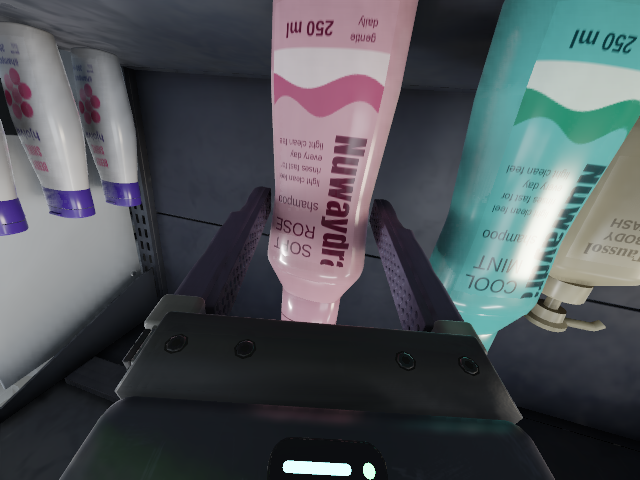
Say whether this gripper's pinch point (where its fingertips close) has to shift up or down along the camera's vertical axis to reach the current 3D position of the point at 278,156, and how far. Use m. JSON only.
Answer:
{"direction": "up", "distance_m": 0.020}

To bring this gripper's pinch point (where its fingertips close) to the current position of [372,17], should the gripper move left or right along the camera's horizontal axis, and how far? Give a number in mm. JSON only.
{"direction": "right", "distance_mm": 19}

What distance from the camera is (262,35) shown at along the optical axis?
173mm

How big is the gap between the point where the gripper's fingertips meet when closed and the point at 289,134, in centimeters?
5.7

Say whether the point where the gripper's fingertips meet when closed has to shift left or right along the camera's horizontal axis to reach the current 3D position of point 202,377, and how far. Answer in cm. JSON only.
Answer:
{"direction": "left", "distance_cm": 2.5}

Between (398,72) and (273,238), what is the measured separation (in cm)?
10.2

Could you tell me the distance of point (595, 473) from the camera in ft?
1.009

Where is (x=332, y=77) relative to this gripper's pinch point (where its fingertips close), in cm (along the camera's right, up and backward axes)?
(0.4, 4.5, 6.3)

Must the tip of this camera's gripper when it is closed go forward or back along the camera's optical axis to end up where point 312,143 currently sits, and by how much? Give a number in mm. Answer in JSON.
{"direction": "back", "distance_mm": 50}

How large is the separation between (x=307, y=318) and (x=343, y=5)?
0.157 meters

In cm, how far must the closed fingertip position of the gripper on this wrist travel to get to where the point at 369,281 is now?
23.5

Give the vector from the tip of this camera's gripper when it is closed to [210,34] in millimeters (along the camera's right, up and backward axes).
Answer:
(-82, 128, -16)

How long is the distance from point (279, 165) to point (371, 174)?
4.8cm

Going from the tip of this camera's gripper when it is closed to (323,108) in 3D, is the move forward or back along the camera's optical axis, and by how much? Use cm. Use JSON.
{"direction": "back", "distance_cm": 5.7}

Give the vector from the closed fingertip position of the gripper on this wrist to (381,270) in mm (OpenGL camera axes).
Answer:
(89, -69, -194)

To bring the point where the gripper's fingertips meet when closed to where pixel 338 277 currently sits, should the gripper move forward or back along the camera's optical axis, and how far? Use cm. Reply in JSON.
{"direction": "back", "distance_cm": 2.7}

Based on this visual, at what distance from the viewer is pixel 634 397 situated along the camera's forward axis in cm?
33.2

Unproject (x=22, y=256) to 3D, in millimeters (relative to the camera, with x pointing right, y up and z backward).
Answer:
(-363, -20, -301)

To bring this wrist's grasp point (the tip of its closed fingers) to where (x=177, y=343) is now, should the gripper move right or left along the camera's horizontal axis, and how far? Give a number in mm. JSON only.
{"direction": "left", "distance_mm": 33}

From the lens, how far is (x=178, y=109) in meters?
0.354
